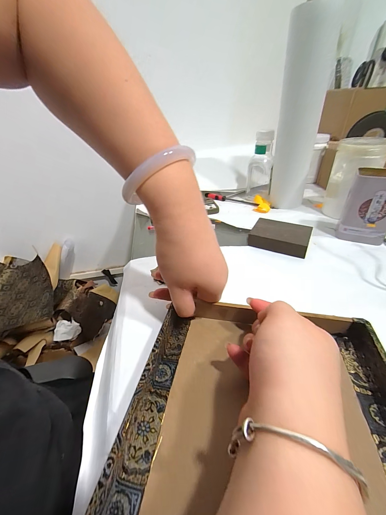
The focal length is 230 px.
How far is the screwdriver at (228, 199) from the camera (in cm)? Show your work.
Opposite edges: (204, 194), (257, 205)
Real span across the view ≈ 14.4 cm
Span in the image = √((257 − 204)² + (205 − 194)²) = 54 px
Distance from the camera = focal length × real span / span in the image = 230 × 14.4 / 54 = 61.3 cm
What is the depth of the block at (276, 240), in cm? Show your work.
Opposite edges: (250, 230), (308, 244)
Real span across the view ≈ 10.9 cm
Span in the image = √((308 − 250)² + (244 − 230)²) = 60 px
Distance from the camera = focal length × real span / span in the image = 230 × 10.9 / 60 = 41.8 cm
